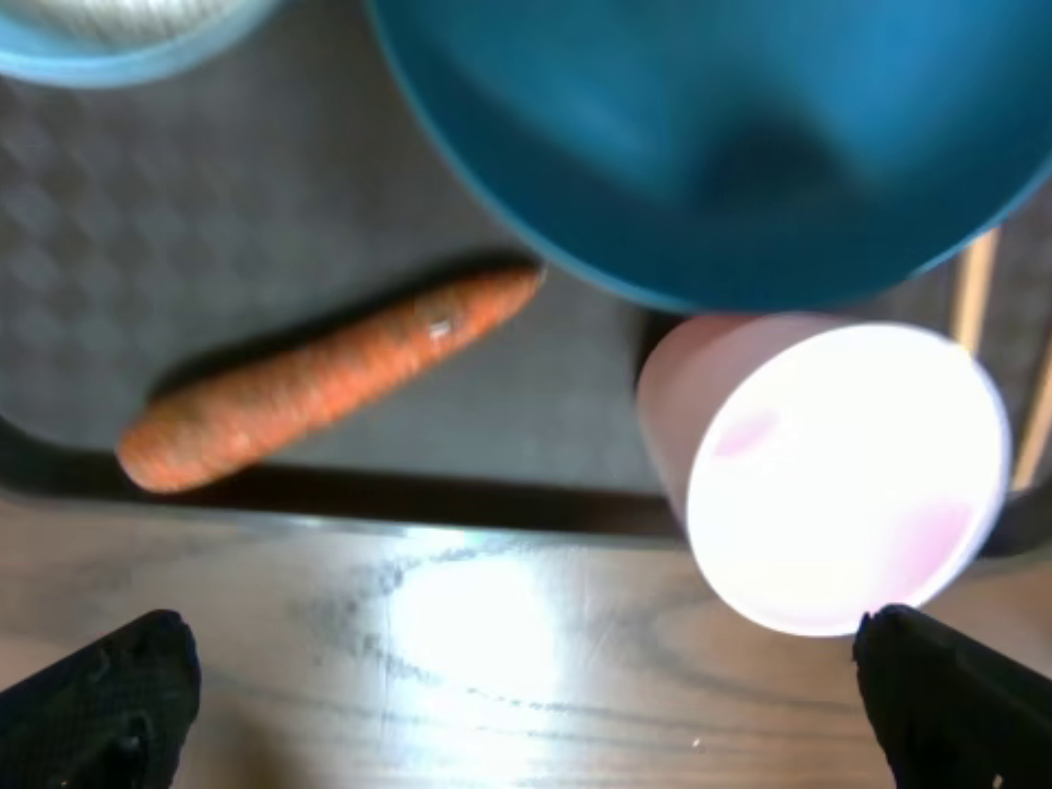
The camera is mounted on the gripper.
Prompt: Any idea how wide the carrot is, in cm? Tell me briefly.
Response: Width-wise, the carrot comes in at 2 cm.

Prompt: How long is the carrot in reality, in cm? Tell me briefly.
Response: Physically, the carrot is about 13 cm in length.

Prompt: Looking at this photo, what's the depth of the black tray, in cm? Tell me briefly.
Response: In camera coordinates, the black tray has a depth of 21 cm.

